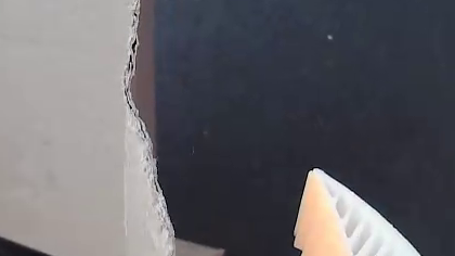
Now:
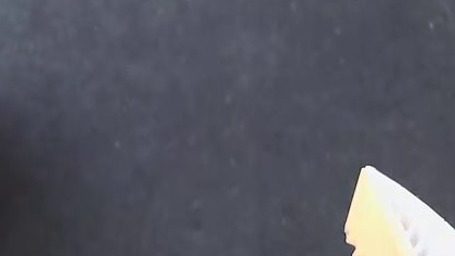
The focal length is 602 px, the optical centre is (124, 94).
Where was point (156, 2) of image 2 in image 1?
out of view
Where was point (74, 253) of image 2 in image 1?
out of view
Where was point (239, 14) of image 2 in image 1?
out of view
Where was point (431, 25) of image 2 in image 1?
out of view
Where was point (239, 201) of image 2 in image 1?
out of view
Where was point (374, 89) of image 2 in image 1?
out of view
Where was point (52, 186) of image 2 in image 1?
out of view
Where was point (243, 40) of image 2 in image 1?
out of view
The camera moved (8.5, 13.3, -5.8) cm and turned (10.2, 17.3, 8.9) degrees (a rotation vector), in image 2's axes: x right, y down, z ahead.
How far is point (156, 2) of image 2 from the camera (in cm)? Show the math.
Match in image 1: out of view, so can't triangulate
Depth ≈ 32.0 cm
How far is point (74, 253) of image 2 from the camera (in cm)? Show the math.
Match in image 1: out of view, so can't triangulate
Depth ≈ 29.3 cm
